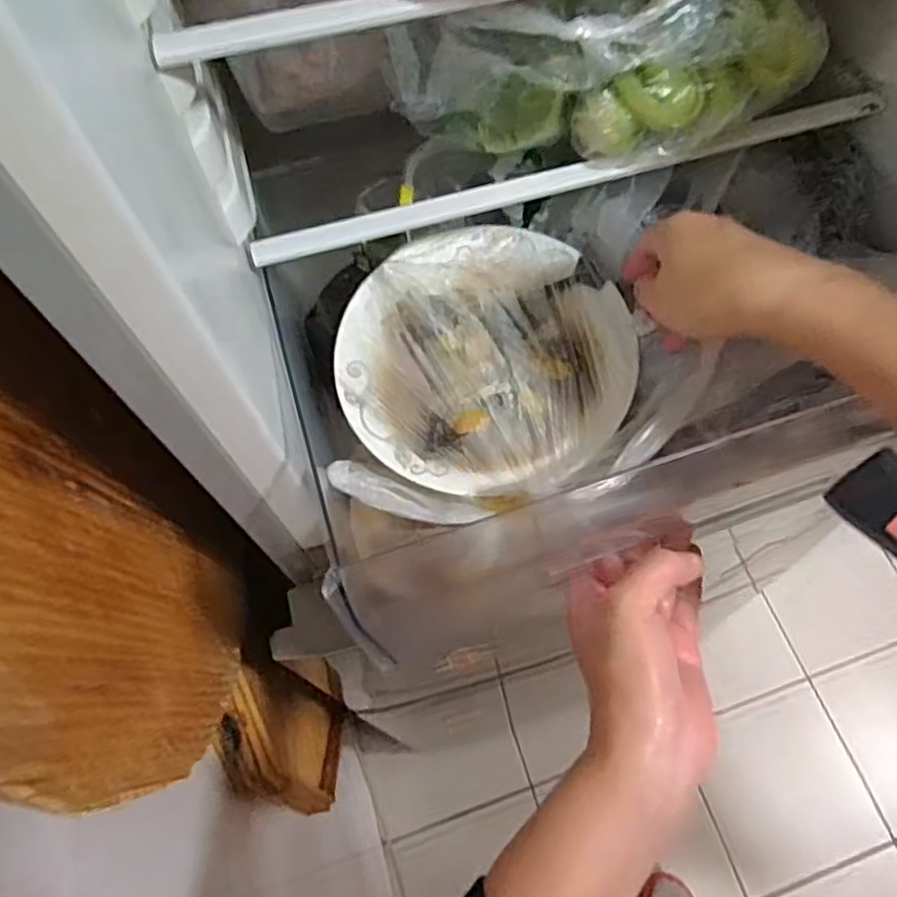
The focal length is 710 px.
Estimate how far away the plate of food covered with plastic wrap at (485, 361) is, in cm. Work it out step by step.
Edges: (331, 361), (639, 361)
Actual size ≈ 20.6 cm
Size in the image = 639 - 331 = 308 px
Distance = focal length × actual size / size in the image = 710 × 20.6 / 308 = 47.5 cm
